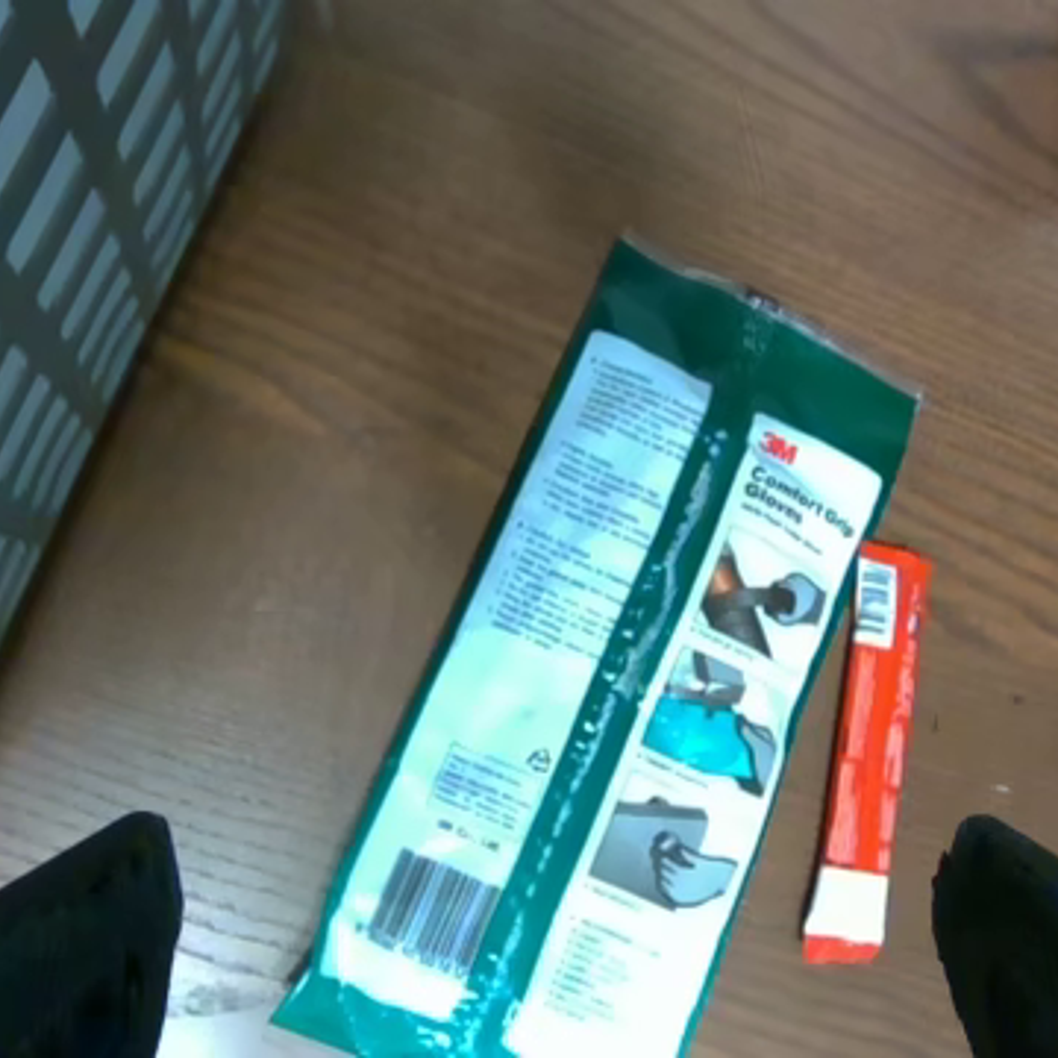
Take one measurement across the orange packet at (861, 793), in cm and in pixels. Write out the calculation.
Actual size: about 15.8 cm
Endpoints: (840, 963), (894, 546)
Size in pixels = sqrt((894 - 840)^2 + (963 - 546)^2) = 420 px
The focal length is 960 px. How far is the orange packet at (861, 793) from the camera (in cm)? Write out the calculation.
Depth = focal length * actual size / size in pixels = 960 * 15.8 / 420 = 36.1 cm
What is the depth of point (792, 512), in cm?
36.0
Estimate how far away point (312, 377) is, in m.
0.342
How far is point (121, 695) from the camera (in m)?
0.316
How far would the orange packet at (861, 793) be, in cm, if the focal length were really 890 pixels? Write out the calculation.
Depth = focal length * actual size / size in pixels = 890 * 15.8 / 420 = 33.5 cm
